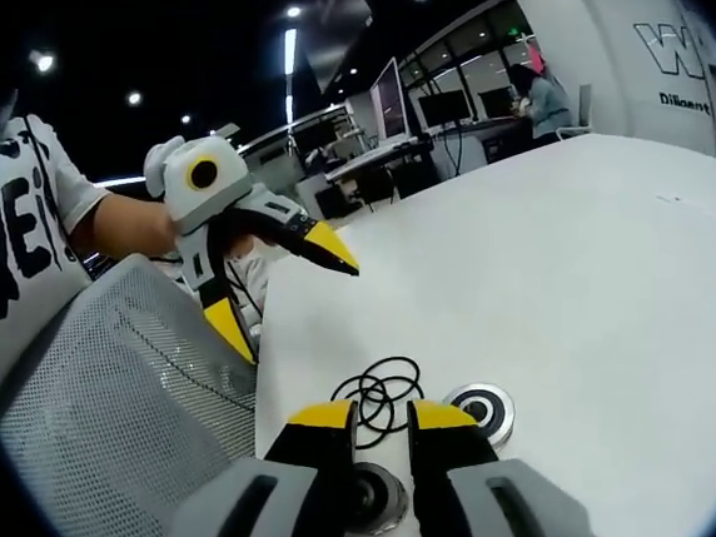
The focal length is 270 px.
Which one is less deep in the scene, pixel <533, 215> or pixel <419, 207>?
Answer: pixel <533, 215>
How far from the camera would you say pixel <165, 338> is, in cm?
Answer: approx. 19.5 centimetres
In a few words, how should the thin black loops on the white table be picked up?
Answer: Pinch the strands gently and lift.
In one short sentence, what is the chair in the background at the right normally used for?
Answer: It is normally used for sitting on.
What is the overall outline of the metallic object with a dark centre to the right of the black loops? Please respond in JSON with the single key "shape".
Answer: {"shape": "circle"}
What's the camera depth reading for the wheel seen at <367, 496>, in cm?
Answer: approx. 9.0 centimetres
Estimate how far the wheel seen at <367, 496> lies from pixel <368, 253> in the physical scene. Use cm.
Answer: approx. 32.4 centimetres
